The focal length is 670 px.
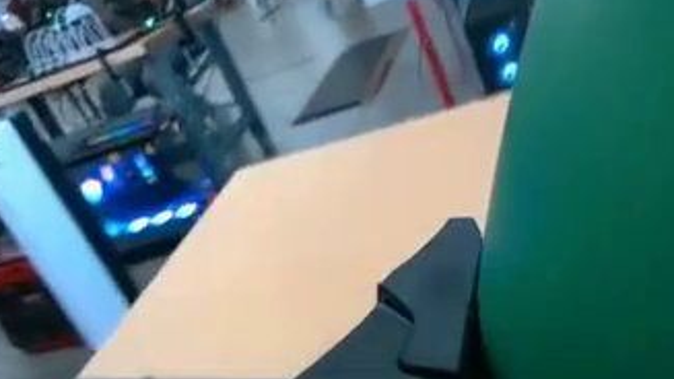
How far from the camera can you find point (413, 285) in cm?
8.0

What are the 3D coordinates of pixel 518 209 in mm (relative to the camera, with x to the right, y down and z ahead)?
(20, 2, 70)

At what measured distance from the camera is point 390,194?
927mm

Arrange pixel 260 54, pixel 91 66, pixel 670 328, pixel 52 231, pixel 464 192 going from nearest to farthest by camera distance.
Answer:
pixel 670 328, pixel 464 192, pixel 52 231, pixel 91 66, pixel 260 54

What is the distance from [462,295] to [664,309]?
0.084 feet

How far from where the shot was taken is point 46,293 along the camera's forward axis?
2.399 metres

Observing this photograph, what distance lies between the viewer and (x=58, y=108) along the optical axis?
11.655ft

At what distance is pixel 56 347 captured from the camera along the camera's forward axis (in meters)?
2.491

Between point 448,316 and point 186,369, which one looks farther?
point 186,369

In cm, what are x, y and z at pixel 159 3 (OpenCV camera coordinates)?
(-83.5, -89.3, 323.9)

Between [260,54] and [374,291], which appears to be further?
[260,54]

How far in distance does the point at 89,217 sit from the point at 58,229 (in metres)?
0.092

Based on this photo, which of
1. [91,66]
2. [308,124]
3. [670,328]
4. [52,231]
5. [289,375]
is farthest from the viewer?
[308,124]

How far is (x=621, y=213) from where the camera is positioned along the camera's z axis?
57mm

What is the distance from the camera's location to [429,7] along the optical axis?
3.136m

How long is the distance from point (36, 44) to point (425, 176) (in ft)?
8.760

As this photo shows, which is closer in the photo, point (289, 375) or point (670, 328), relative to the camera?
point (670, 328)

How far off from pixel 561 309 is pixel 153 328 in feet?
2.832

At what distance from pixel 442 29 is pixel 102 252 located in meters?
1.867

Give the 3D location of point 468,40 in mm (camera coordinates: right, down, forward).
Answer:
(515, -581, 2524)

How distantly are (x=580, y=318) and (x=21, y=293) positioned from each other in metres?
2.628

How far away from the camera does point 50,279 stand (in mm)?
1692

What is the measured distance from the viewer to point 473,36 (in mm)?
2506
